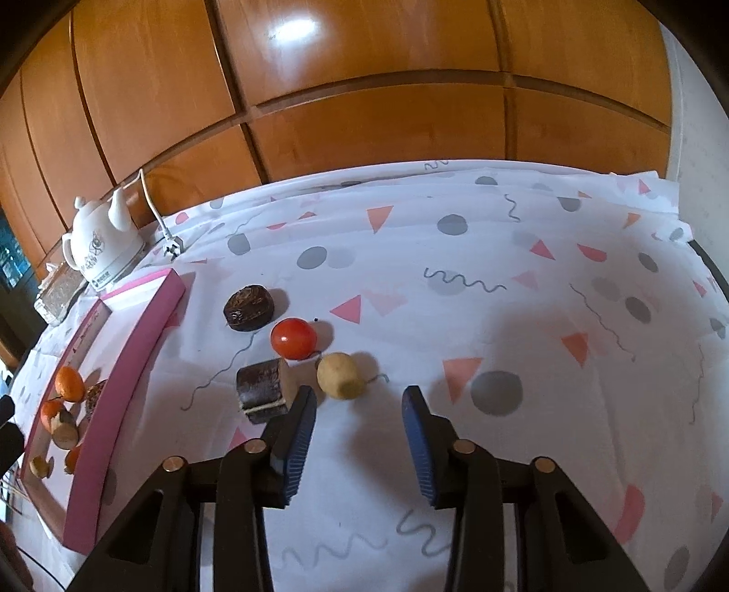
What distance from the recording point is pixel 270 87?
28.5 centimetres

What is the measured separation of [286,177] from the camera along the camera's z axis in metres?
0.397

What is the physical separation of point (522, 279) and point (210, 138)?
18.93 inches

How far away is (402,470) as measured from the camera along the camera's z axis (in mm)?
122

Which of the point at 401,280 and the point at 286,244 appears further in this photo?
the point at 286,244

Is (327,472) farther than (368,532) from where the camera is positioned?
Yes

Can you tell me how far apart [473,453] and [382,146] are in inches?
15.59

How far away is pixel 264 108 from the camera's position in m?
0.316

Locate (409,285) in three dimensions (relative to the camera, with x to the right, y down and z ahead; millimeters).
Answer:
(40, -25, 216)

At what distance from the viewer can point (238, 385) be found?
0.137 metres

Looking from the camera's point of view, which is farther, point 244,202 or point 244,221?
point 244,202

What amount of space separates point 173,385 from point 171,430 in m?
0.041

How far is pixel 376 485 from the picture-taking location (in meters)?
0.119

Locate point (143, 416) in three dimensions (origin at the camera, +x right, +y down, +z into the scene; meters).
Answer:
(-0.167, 0.077, 0.161)

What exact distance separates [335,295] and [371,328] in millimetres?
49

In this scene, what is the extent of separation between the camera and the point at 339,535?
0.335 ft

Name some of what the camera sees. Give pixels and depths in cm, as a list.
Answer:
- patterned tablecloth (501,283): 19.8 cm
- small potato (341,376): 14.8 cm
- pink tray (137,328): 19.3 cm
- red tomato (294,338): 17.6 cm
- dark round fruit (249,308): 20.5 cm

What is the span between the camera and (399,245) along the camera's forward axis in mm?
251
